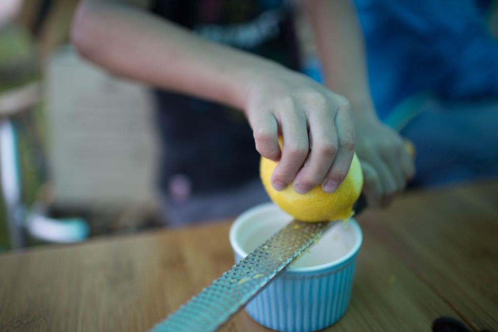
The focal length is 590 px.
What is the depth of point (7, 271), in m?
0.469
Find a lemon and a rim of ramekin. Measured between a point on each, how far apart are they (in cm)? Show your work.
Lemon: at (316, 195), depth ≈ 38.8 cm
Rim of ramekin: at (291, 268), depth ≈ 38.5 cm
Gap across the image ≈ 5.1 cm
Depth gap = 38.8 − 38.5 = 0.3 cm
Total distance = √(gap across the image² + depth gap²) = √(5.1² + 0.3²) = 5.1 cm
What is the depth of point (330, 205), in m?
0.394
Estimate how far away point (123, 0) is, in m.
0.503
